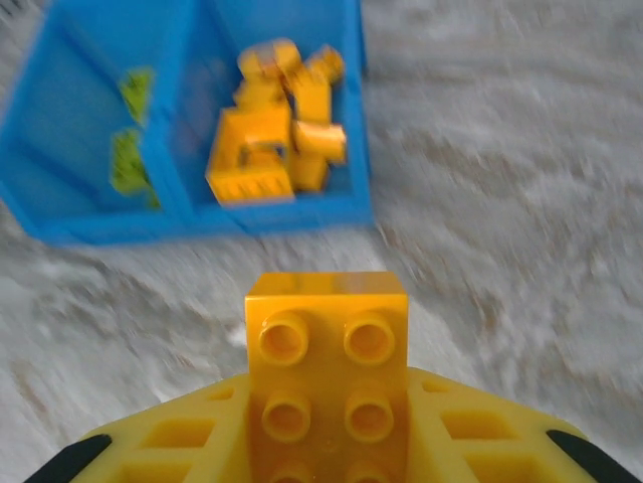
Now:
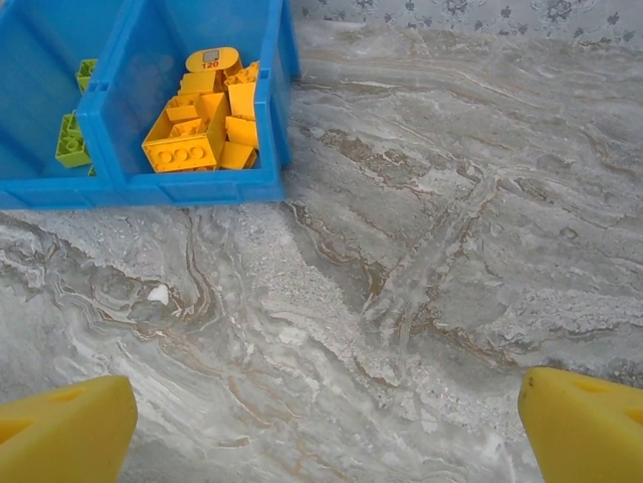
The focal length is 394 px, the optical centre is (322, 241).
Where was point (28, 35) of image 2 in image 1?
[70, 51]
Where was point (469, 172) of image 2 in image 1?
[587, 174]
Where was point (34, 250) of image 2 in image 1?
[101, 289]
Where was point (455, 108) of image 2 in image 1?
[560, 94]
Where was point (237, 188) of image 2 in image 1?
[321, 216]
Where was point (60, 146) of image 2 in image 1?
[113, 171]
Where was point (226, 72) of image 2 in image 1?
[286, 72]
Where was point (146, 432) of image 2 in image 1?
out of view
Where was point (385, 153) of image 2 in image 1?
[480, 156]
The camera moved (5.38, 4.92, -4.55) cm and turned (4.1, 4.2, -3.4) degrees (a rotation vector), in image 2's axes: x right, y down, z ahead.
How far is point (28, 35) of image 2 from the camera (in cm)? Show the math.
Match in image 1: (70, 51)
Lens distortion: small
Without the rotation = (70, 51) rotated by (-4.1, -4.2, 3.4) degrees = (48, 61)
Disparity in y = 61 - 35 = 26 px
Pixels from centre = 61 - 241 = -180 px
Depth = (focal length × move down - pixels from centre × move ahead) / disparity = (394 × 4.92 - (-180) × (-4.55)) / 26 = (1938.48 - 819) / 26 = 1119.48 / 26 = 43.1 cm
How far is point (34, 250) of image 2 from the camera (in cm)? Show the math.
Match in image 1: (101, 289)
Lens distortion: small
Without the rotation = (101, 289) rotated by (-4.1, -4.2, 3.4) degrees = (55, 306)
Disparity in y = 306 - 250 = 56 px
Pixels from centre = 306 - 241 = 65 px
Depth = (focal length × move down - pixels from centre × move ahead) / disparity = (394 × 4.92 - 65 × (-4.55)) / 56 = (1938.48 - (-295.75)) / 56 = 2234.23 / 56 = 39.9 cm
